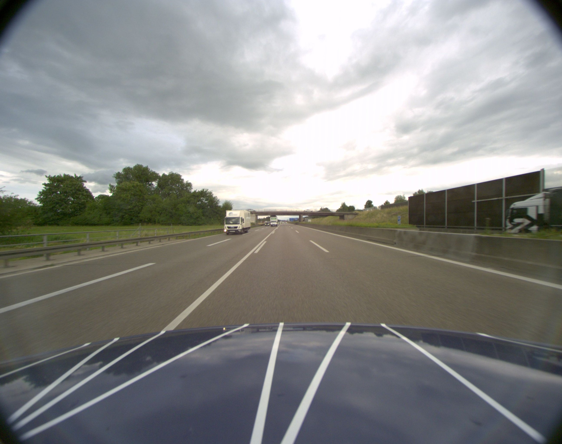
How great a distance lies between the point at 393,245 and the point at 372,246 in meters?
1.14

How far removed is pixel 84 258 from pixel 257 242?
10.3 m

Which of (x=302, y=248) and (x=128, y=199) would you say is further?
(x=128, y=199)

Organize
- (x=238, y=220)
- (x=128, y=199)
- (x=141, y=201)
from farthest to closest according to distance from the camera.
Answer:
(x=141, y=201) → (x=128, y=199) → (x=238, y=220)

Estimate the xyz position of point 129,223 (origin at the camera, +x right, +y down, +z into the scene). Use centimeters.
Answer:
(-5379, -17, 6952)

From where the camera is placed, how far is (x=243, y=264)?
7.94 m

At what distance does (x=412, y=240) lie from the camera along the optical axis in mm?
9947

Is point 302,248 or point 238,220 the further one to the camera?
point 238,220

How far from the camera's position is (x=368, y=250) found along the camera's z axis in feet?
35.3

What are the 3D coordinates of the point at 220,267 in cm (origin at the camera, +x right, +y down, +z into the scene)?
(-239, 165, 761)

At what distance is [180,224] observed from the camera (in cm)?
7035

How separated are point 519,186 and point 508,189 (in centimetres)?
107

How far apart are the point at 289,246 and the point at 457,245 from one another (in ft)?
28.6

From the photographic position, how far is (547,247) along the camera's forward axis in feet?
16.0

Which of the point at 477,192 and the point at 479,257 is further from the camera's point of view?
the point at 477,192

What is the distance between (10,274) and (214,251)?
24.5 feet

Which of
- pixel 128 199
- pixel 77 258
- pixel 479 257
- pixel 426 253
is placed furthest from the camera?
pixel 128 199

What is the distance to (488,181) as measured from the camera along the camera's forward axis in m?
26.3

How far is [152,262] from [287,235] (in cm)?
1615

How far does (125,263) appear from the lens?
886cm

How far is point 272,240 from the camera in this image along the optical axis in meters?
17.9

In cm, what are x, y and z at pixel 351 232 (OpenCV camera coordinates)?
(664, 83, 1896)

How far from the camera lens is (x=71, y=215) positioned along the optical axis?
6758 centimetres
